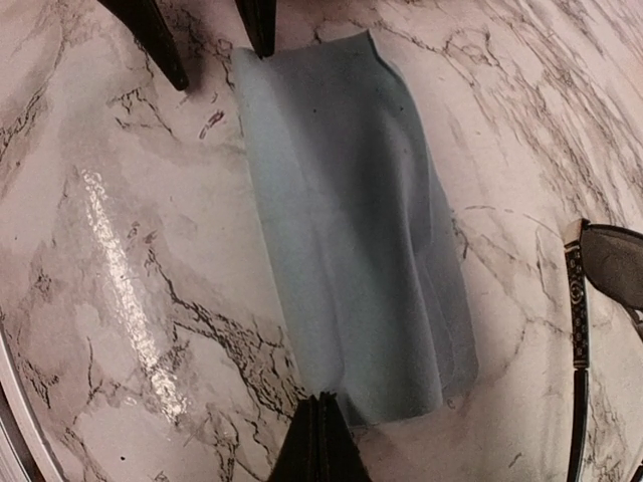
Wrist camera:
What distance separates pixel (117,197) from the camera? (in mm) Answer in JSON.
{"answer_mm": 101}
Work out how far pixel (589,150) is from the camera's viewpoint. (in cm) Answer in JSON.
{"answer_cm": 14.4}
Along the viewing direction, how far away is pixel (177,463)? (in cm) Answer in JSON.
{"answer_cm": 8.7}
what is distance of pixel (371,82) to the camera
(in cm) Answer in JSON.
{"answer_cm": 12.4}
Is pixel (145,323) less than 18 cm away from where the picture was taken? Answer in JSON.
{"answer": true}
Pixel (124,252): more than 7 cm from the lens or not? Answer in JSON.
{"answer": true}
